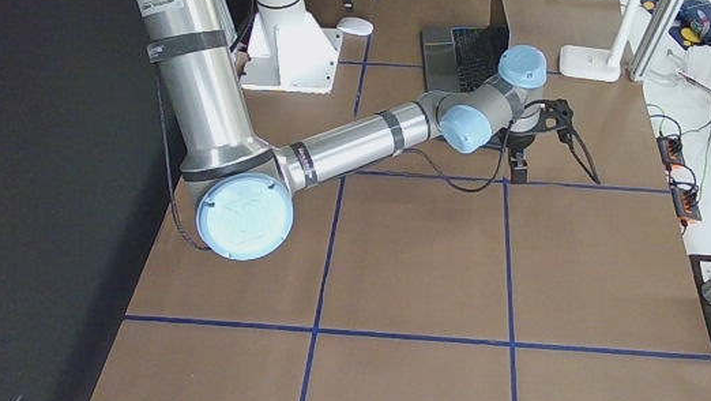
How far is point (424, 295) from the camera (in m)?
1.07
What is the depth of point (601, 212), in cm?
119.0
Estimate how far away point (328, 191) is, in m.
1.22
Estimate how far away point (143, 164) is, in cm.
125.2
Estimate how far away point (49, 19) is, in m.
0.86
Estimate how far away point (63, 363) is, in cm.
101.3
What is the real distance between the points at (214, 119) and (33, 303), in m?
0.59
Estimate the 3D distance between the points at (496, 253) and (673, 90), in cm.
89.0
